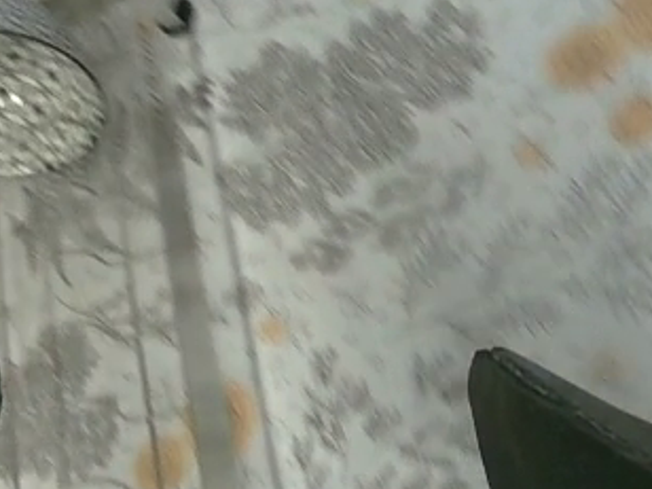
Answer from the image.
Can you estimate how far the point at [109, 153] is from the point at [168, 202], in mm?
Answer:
56 mm.
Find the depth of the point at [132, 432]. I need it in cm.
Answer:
42.3 cm.
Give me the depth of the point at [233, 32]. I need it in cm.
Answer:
46.6 cm.
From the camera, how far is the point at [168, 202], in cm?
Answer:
45.3 cm.
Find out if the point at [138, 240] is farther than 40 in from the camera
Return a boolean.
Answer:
False
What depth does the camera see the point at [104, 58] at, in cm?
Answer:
49.8 cm.
